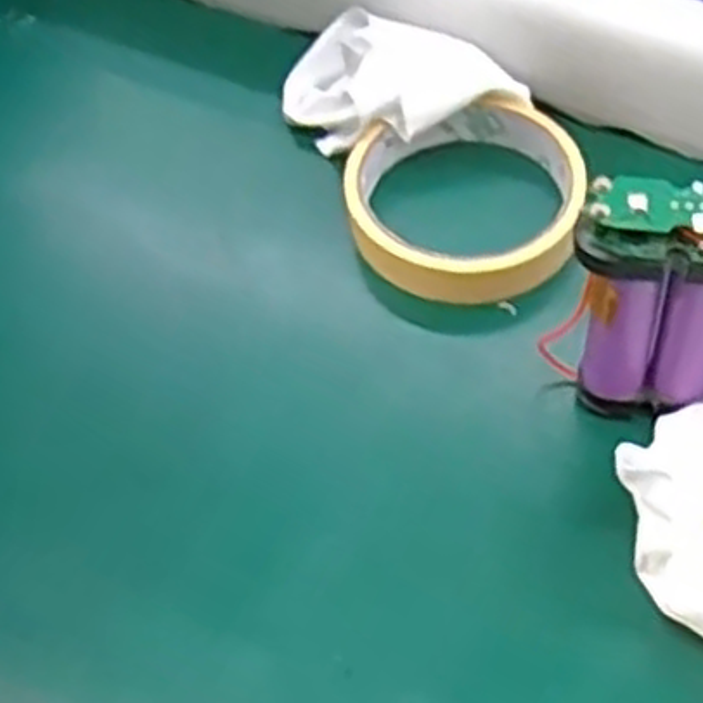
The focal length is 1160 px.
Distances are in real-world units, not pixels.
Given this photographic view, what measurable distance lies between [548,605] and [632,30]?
22.3 centimetres

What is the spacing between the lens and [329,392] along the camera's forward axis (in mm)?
411

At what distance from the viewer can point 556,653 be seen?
0.338 metres

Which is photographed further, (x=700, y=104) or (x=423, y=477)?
(x=700, y=104)

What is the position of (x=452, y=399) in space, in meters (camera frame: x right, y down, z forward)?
(0.035, 0.017, 0.401)

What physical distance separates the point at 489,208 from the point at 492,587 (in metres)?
0.175

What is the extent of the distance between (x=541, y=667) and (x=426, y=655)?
0.112ft

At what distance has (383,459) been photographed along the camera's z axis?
0.391 metres

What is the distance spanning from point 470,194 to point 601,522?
0.539 feet

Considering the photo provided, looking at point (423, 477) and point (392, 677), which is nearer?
point (392, 677)

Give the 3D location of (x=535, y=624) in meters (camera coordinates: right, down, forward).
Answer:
(0.056, 0.082, 0.345)

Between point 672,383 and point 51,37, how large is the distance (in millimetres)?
319

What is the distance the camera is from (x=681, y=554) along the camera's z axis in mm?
331

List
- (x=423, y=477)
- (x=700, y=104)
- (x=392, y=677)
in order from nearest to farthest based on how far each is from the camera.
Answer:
(x=392, y=677) < (x=423, y=477) < (x=700, y=104)

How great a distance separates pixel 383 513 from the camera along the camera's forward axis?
0.378 m

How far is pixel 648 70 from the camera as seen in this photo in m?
0.436

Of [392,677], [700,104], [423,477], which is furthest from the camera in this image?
[700,104]

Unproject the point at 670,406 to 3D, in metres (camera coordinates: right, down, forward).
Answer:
(0.104, 0.018, 0.369)

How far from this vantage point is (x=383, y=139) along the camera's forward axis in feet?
1.454

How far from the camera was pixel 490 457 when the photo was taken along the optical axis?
0.384 meters

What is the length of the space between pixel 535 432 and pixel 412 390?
0.046 m

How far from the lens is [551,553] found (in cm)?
35.9
